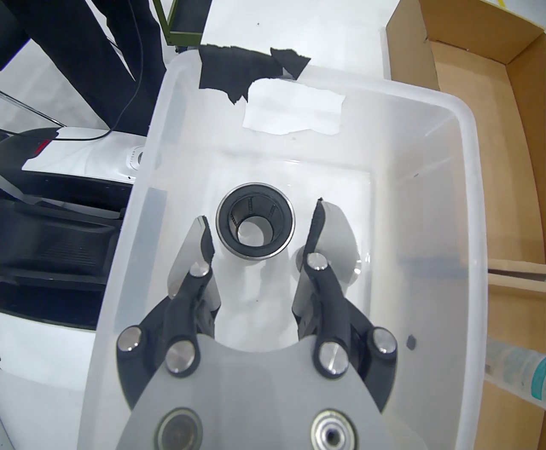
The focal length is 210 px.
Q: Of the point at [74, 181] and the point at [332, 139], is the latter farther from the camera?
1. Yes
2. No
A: 2
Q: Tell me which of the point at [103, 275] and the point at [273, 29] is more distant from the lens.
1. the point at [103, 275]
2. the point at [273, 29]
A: 1
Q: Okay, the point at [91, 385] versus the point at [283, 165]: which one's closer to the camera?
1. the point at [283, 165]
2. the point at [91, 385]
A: 2
